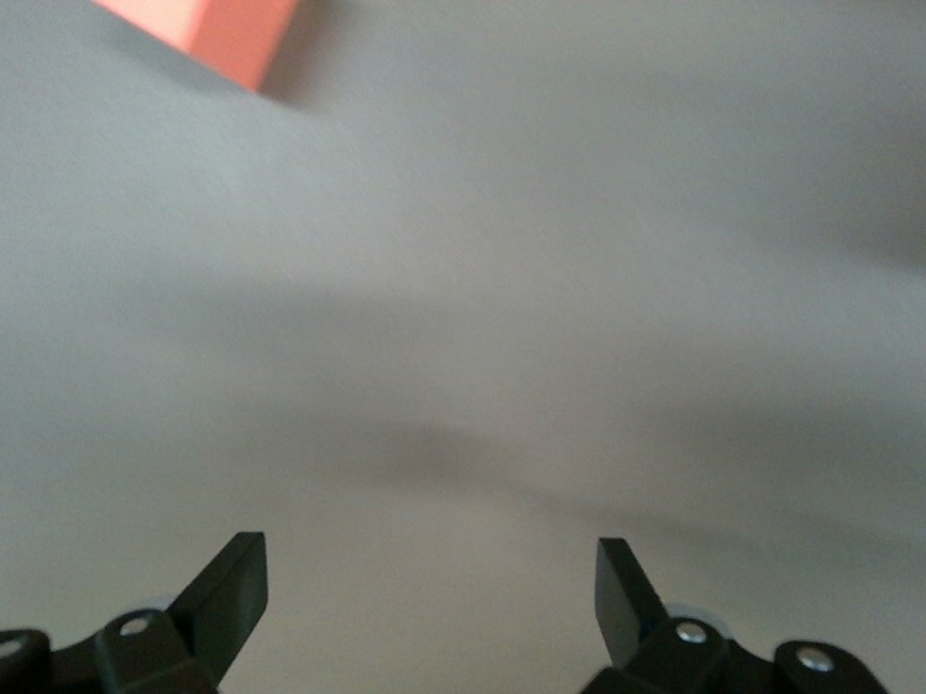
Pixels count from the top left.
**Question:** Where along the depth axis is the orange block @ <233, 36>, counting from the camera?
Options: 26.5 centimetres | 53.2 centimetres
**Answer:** 26.5 centimetres

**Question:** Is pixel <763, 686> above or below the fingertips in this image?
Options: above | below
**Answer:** below

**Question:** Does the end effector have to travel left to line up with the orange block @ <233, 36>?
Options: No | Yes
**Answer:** Yes

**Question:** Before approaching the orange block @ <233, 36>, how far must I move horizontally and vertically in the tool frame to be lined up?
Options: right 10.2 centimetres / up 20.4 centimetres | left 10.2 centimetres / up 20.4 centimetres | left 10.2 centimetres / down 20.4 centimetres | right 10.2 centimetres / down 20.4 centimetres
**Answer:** left 10.2 centimetres / up 20.4 centimetres

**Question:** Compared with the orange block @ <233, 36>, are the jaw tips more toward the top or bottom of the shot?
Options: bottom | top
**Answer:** bottom

